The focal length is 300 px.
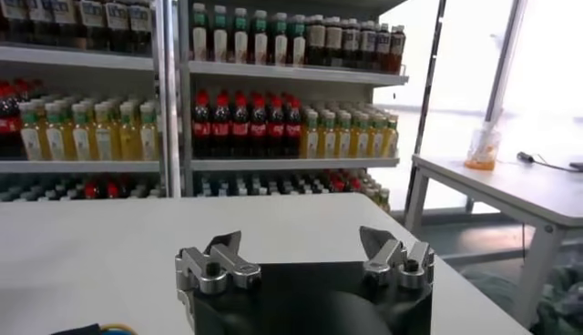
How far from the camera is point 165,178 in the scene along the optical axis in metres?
1.032

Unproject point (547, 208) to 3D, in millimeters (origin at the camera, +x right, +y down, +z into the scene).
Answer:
(586, 88, 693)

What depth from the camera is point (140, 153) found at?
110.1 cm

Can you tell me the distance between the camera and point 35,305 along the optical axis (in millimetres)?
338

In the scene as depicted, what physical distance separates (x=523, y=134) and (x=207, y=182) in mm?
2320

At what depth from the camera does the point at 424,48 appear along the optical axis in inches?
70.57

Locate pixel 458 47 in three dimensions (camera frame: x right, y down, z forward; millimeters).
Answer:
(1045, -787, 1914)

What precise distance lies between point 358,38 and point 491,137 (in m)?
0.613

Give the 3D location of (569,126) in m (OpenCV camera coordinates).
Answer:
(2.146, -0.344, 2.339)

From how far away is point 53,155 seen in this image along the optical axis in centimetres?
103.1

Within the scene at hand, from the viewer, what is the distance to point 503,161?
118.3 cm

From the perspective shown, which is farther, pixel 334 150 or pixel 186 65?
pixel 334 150

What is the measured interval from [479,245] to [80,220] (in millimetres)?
2305

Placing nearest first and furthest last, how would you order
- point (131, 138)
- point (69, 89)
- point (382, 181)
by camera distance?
point (131, 138) < point (69, 89) < point (382, 181)

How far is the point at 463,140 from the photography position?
7.079 feet

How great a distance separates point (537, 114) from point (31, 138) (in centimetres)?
297.6

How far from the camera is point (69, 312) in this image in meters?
0.332

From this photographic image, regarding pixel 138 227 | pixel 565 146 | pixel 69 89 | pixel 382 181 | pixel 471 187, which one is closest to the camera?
pixel 138 227

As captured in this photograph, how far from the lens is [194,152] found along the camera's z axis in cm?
114.8

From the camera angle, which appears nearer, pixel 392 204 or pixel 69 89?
pixel 69 89

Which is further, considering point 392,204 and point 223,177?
point 392,204

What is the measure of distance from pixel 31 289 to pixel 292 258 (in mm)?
328

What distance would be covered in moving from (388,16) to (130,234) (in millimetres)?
1680
